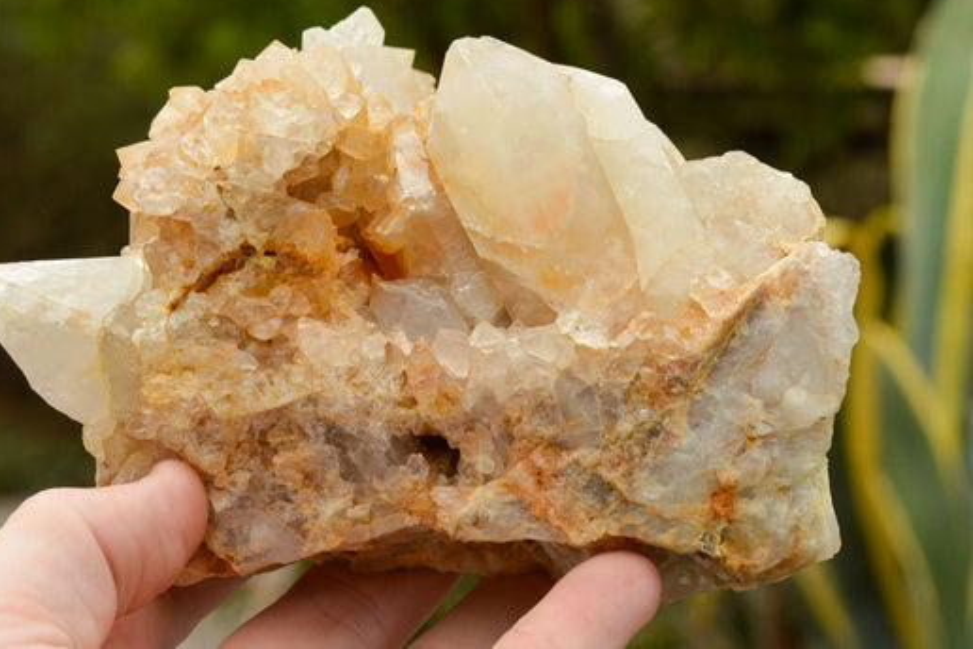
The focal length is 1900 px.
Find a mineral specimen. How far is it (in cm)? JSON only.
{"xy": [449, 319], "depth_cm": 30.9}
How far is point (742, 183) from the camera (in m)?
0.308
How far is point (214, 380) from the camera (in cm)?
30.5
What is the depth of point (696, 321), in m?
0.296
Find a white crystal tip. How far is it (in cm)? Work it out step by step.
Position in the image: (61, 323)
Edge pixels: (51, 261), (76, 419)
Span in the image = √((76 - 51)² + (419 - 261)²) = 160 px
True span ≈ 2.6 cm
Depth = focal length · true span / span in the image = 1900 · 2.6 / 160 = 30.9 cm
